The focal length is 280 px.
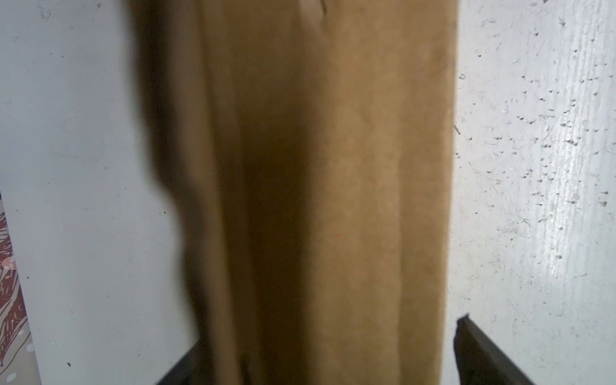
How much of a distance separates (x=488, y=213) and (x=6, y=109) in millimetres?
490

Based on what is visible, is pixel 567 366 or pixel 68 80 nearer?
pixel 567 366

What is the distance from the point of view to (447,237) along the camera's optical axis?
20.4 centimetres

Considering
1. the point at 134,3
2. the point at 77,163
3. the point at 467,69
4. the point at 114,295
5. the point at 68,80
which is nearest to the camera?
the point at 467,69

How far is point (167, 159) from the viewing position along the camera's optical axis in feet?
0.928

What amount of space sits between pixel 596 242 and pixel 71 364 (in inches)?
22.42

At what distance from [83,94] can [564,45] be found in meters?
0.403

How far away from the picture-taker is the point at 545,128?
0.542 feet

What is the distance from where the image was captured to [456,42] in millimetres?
172

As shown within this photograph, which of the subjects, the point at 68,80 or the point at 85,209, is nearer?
the point at 68,80

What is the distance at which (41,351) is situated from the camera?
432 millimetres

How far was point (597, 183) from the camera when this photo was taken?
0.162 m

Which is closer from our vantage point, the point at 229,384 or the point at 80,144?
the point at 80,144

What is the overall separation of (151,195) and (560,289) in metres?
0.353

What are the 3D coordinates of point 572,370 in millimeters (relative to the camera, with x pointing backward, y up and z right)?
(-196, -121, 193)

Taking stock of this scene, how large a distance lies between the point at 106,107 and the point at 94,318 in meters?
0.235

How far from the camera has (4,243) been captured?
1.413 feet

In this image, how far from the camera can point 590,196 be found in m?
0.165

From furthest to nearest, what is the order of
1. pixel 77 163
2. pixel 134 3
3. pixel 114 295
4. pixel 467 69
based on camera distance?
pixel 114 295
pixel 77 163
pixel 134 3
pixel 467 69

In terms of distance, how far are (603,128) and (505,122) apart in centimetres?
5.6

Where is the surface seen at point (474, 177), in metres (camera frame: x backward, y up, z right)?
(-0.188, 0.010, 0.118)

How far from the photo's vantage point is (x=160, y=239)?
0.309m

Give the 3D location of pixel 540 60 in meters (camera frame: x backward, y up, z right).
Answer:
(-0.157, 0.077, 0.146)
